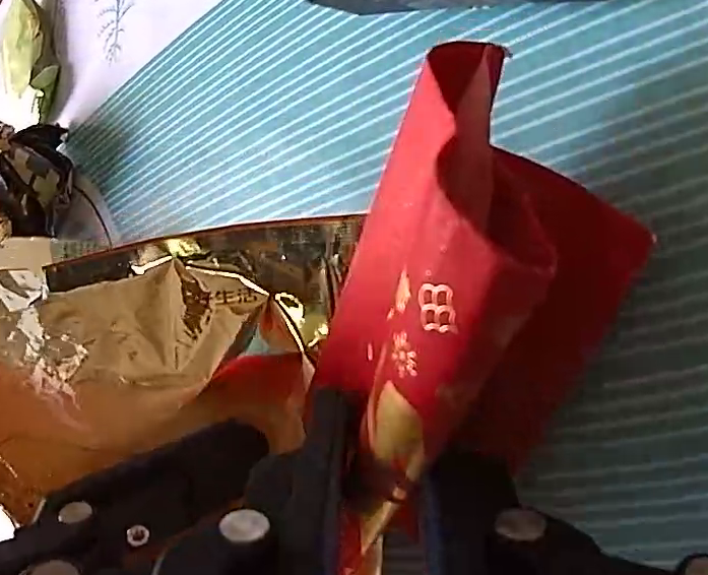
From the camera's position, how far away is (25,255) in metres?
0.198

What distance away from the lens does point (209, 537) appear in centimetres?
7.7

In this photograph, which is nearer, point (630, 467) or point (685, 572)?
point (685, 572)

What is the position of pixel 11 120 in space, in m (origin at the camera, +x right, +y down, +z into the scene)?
(-0.235, -0.109, 0.366)

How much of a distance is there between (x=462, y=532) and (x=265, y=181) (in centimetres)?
12.8

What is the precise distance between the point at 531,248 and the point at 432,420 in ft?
0.102

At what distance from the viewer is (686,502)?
0.102m

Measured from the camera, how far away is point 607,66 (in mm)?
115

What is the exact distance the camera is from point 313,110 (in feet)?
0.560

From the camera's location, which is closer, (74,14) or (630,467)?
(630,467)

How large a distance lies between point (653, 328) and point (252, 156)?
128 mm

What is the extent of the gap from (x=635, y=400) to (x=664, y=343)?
0.041 ft

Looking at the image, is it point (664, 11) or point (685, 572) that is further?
point (664, 11)

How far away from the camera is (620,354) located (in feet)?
0.369

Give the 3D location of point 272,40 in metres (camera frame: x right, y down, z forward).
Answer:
(-0.026, -0.078, 0.185)

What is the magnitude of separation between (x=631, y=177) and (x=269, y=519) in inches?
3.56

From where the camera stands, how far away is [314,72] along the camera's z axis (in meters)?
0.172

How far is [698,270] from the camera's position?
10.3 centimetres

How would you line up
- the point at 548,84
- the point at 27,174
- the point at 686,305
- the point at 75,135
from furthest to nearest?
the point at 75,135, the point at 27,174, the point at 548,84, the point at 686,305

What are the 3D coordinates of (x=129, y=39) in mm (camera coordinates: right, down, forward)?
(-103, -111, 253)

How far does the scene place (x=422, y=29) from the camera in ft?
0.482

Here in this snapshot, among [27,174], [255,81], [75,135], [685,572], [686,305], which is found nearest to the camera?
[685,572]

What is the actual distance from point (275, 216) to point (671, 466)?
12.4 centimetres
